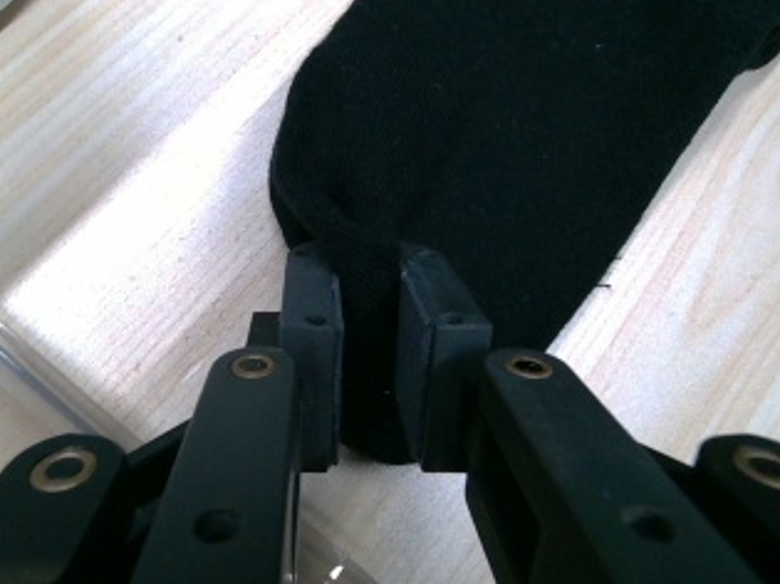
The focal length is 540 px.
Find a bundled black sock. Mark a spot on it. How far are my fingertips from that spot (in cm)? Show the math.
Where the fingertips would meet: pixel (372, 297), depth ≈ 11.2 cm
Bundled black sock: pixel (496, 112), depth ≈ 11.6 cm
Ahead = object depth − fingertip depth = 11.6 − 11.2 = 0.4 cm
Right of the fingertips ≈ 2.7 cm
Down from the fingertips ≈ -4.0 cm
Distance = √(ahead² + right² + down²) = √(0.4² + 2.7² + (-4.0)²) = 4.8 cm
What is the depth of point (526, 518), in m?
0.062
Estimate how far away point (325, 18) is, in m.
0.131
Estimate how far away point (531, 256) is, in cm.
11.0
